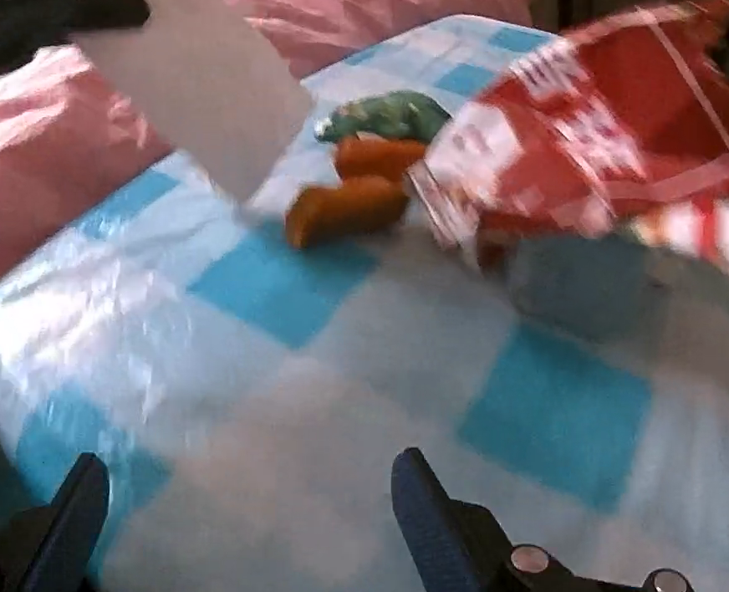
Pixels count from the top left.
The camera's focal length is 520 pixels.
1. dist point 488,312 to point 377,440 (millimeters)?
roughly 65 mm
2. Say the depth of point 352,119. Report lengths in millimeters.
roughly 240 mm
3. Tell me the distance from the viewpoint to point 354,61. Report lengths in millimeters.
roughly 343 mm
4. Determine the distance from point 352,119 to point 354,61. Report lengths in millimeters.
roughly 132 mm
